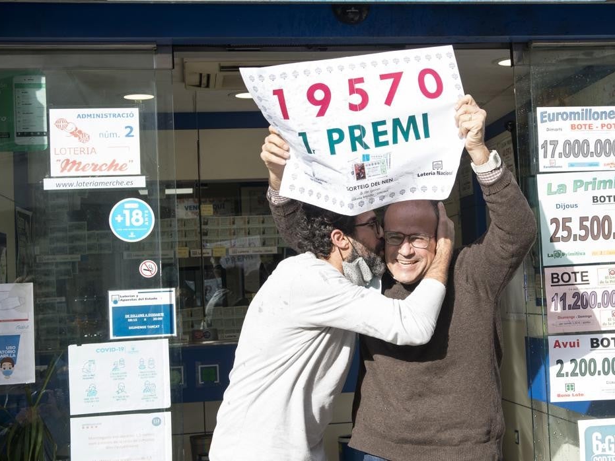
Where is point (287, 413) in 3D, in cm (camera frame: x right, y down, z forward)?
(-7, 65, 299)

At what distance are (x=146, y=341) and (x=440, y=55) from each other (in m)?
1.63

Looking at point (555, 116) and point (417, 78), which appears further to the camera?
point (555, 116)

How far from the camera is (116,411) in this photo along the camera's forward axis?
3.46 m

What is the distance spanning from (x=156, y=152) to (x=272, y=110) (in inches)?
27.0

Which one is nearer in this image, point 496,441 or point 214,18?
point 496,441

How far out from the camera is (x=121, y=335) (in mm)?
3467

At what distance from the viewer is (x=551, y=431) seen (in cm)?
365

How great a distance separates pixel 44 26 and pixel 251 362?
1586mm

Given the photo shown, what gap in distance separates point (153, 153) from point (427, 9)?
51.0 inches

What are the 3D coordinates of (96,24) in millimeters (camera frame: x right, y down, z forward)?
(-850, -831, 3444)

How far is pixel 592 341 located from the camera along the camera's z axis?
12.1 feet

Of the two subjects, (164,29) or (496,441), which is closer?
(496,441)

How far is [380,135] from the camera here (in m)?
3.04

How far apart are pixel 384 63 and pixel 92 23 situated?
123 cm

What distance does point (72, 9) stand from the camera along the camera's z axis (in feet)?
11.3

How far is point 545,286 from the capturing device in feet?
12.1

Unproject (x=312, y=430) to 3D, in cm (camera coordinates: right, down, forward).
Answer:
(2, 72, 306)

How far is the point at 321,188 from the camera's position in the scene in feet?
10.1

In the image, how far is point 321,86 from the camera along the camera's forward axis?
10.00 feet

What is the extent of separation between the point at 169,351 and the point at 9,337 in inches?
24.9
